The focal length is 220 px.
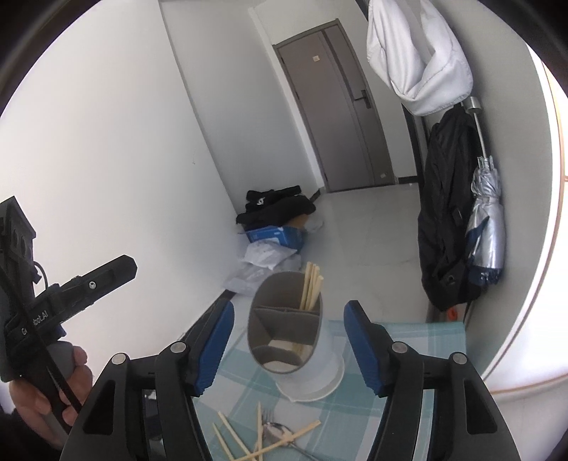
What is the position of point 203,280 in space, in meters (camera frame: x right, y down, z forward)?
(-0.501, 0.197, 1.192)

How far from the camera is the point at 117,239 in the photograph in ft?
2.54

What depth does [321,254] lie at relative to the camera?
146.1 cm

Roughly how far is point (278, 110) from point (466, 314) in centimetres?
226.3

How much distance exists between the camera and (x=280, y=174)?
1935mm

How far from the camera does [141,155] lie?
853mm

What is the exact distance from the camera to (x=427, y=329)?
0.30m

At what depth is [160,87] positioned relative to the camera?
0.86 m

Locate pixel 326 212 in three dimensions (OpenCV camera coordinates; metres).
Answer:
(0.346, -0.328, 2.064)

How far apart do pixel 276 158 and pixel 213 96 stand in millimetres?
822

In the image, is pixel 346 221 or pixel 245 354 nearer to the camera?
pixel 245 354

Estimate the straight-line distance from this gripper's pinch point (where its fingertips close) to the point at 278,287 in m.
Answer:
0.17

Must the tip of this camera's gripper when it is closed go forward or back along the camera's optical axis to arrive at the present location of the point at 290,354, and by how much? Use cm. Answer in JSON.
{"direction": "forward", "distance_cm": 11.8}

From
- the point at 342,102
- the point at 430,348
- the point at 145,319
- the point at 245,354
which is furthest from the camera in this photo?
the point at 342,102

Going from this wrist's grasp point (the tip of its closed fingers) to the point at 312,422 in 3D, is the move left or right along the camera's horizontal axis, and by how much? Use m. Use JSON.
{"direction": "right", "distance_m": 0.031}

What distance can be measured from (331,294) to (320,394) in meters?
0.84

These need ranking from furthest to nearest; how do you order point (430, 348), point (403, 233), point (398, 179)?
point (398, 179), point (403, 233), point (430, 348)

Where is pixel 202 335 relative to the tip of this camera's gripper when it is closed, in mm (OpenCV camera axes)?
(-40, 3, -43)

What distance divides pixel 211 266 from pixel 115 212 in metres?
0.65

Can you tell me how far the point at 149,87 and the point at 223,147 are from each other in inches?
27.13

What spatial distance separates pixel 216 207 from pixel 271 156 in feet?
2.71

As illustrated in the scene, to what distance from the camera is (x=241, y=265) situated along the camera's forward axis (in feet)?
4.71

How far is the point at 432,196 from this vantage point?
13.32 inches

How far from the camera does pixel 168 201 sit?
1.01m

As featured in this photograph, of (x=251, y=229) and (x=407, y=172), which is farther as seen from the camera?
(x=407, y=172)

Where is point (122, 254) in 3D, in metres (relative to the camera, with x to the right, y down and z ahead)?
(-0.777, 0.034, 0.797)

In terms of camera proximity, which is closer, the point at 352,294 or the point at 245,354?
the point at 245,354
